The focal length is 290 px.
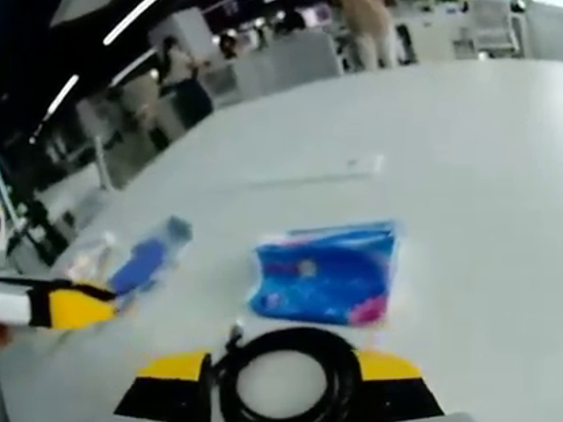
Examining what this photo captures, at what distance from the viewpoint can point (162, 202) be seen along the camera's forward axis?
0.56 metres

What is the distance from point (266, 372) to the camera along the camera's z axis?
203 millimetres

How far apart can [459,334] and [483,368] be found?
3.4 cm

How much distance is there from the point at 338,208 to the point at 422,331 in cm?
18.2

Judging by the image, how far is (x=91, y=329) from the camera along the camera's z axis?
320 mm

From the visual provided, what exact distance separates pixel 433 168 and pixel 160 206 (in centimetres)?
49.2

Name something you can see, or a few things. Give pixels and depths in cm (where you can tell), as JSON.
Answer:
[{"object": "bag", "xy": [141, 262], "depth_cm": 38.8}, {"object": "tissue packet", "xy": [327, 270], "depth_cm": 25.1}, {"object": "power strip", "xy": [318, 171], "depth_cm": 42.1}, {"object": "cable coil", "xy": [284, 388]}]

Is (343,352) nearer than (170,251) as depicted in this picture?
Yes

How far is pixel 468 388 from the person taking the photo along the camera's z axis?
5.24 inches

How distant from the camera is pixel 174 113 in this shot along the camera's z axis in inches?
156.15

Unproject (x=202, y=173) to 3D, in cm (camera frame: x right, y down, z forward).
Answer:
(-16.8, -8.3, 59.9)

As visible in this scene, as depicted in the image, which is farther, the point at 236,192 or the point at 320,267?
the point at 236,192

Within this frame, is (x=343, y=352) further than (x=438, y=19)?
No

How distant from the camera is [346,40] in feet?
8.22

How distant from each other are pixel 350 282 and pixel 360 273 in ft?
0.04

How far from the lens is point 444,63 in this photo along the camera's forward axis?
0.67 meters

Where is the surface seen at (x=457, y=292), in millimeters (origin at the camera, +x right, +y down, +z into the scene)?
(142, 64, 194)

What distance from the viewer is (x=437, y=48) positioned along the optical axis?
2214mm
